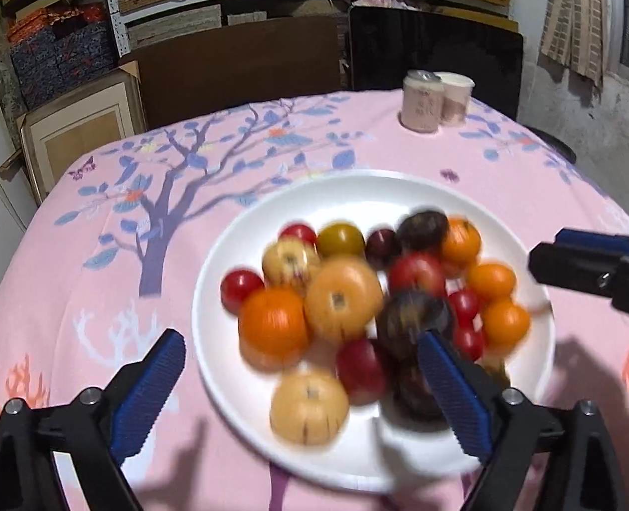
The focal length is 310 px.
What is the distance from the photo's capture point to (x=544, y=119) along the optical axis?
119.6 centimetres

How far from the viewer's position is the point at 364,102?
0.516 meters

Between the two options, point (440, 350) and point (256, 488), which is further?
point (256, 488)

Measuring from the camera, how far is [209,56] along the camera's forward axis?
3.185 ft

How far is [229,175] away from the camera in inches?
14.19

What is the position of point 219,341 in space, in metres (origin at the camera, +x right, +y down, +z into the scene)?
(-0.059, 0.054, 0.183)

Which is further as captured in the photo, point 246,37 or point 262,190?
point 246,37

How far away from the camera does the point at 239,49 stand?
3.236 feet

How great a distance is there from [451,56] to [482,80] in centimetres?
24.7

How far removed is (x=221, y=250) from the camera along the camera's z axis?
0.223 metres

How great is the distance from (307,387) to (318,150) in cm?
32.4

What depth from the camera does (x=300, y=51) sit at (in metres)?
1.047

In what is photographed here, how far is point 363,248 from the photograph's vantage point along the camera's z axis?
0.225m

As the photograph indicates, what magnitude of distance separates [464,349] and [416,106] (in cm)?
38.0

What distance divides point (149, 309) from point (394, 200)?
239 millimetres

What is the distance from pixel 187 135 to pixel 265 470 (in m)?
0.481

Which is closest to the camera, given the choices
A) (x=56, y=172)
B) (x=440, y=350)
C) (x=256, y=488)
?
(x=440, y=350)

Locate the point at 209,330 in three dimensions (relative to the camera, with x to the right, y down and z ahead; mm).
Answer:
(-66, 48, 182)

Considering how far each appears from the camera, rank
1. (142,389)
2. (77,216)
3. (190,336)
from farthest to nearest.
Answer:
(77,216) > (190,336) > (142,389)

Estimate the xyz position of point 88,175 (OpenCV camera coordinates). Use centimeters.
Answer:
(-37.2, -13.1, 39.4)

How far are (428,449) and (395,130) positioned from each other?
1.415 feet

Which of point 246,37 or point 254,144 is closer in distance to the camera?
point 254,144

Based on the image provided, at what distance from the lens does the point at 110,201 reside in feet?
1.101
